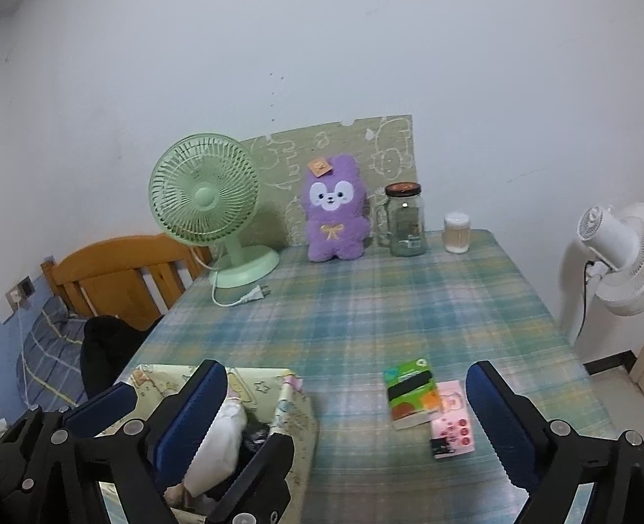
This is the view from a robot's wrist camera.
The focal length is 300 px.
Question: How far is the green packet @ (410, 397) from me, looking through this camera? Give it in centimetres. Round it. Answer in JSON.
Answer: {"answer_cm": 27}

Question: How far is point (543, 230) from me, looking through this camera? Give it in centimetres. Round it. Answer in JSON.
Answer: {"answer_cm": 63}

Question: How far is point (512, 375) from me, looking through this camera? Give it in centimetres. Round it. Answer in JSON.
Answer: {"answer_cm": 29}

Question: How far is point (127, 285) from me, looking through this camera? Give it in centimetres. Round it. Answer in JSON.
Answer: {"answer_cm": 87}

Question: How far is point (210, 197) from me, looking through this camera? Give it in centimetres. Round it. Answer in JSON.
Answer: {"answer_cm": 50}

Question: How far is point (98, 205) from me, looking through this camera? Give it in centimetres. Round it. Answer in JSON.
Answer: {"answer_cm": 78}

